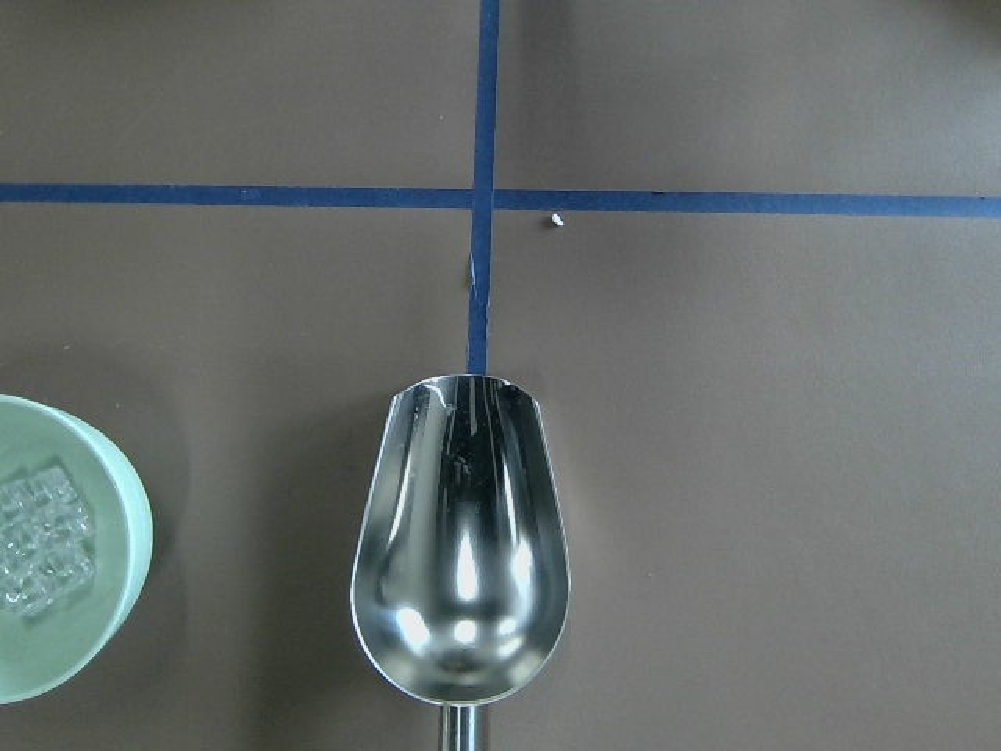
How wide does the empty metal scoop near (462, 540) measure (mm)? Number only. 95
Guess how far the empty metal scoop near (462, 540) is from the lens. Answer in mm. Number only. 334
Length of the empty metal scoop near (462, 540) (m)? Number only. 0.148
